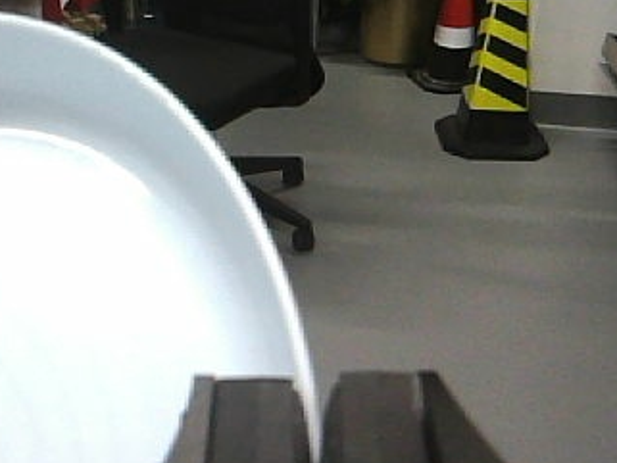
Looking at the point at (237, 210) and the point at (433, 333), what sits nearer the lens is the point at (237, 210).
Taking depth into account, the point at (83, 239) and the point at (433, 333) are 1845 millimeters apart.
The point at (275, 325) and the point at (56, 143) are 67 millimeters apart.
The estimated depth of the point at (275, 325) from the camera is 149 millimeters.
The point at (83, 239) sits 178 millimeters from the camera.
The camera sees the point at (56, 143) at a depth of 187 millimeters.
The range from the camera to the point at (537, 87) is 2994 millimeters.
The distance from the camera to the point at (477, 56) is 2761 millimeters.
